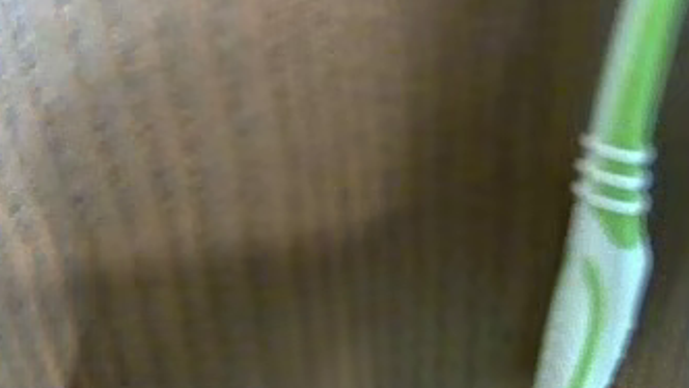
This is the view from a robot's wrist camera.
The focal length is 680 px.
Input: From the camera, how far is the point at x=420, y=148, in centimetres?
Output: 8.7 centimeters
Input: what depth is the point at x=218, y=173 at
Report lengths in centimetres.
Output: 8.3 centimeters
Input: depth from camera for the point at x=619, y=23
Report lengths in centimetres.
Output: 8.4 centimeters
